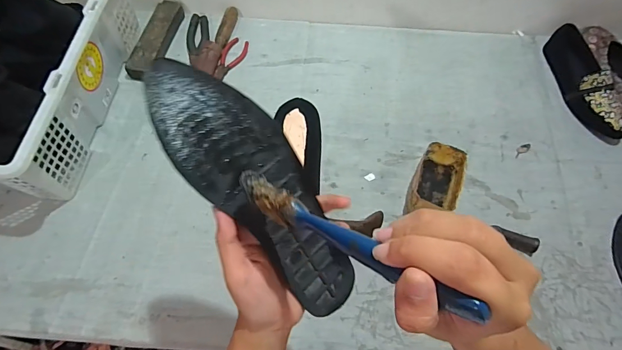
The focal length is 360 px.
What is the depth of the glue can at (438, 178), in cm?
62.9
